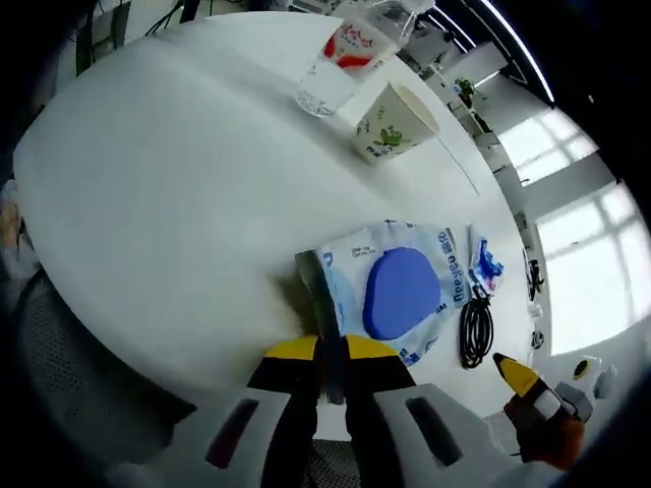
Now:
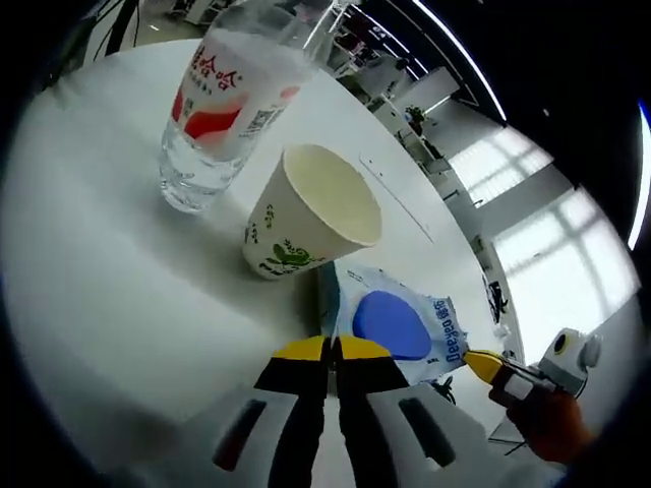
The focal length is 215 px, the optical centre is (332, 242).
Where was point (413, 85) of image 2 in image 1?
[461, 58]
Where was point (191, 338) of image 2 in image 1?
[322, 180]
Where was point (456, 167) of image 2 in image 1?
[504, 142]
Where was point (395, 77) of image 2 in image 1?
[443, 49]
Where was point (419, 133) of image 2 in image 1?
[469, 106]
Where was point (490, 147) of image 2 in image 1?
[538, 128]
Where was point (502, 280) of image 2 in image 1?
[541, 260]
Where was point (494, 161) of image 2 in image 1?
[542, 142]
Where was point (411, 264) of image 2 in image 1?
[459, 197]
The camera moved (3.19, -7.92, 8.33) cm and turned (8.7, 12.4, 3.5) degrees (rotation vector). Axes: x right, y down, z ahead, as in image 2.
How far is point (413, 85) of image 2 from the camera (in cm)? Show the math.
Same point in image 1: (461, 58)
Lens distortion: too large to triangulate
Depth ≈ 431.7 cm
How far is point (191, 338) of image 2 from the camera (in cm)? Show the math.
Same point in image 1: (322, 180)
Lens distortion: too large to triangulate
Depth ≈ 9.6 cm
